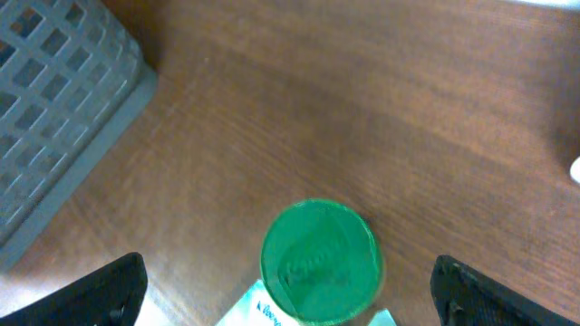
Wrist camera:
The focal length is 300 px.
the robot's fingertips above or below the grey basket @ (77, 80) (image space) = Below
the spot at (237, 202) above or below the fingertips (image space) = Above
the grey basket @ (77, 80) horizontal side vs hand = Left
